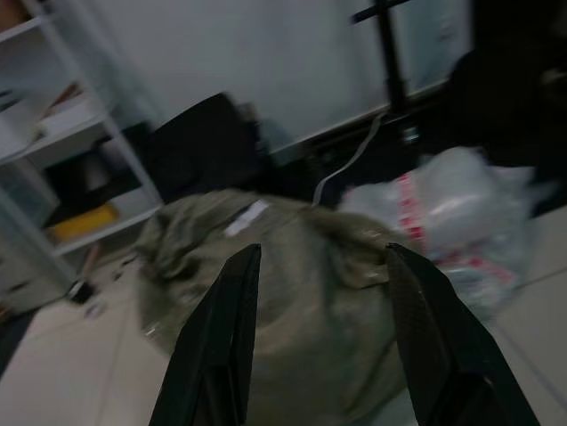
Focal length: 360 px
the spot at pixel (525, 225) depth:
975 mm
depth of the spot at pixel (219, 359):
68 mm
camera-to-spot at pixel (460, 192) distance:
852 mm
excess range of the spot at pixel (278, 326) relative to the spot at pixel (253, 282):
510 mm
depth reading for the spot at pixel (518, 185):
1076 mm
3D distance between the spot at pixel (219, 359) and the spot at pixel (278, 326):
561 mm
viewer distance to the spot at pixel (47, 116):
1286 mm
